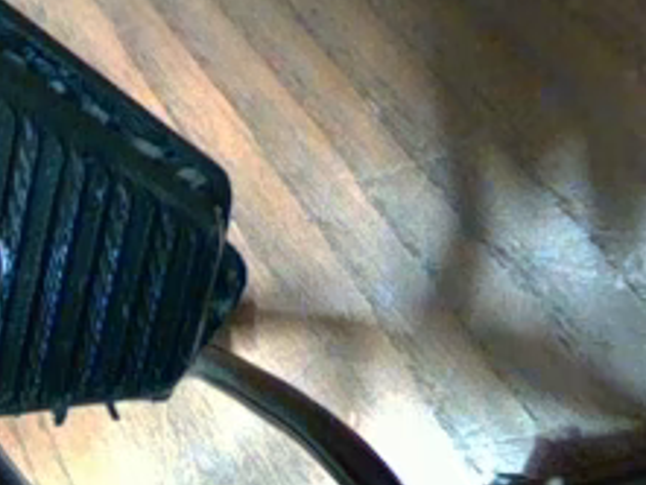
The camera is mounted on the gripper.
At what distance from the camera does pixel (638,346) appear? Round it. roughly 9 cm
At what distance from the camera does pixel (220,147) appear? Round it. roughly 12 cm
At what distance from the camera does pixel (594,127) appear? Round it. roughly 9 cm
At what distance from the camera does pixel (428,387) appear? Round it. roughly 10 cm
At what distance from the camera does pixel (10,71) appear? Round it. roughly 6 cm
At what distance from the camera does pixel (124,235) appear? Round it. roughly 7 cm
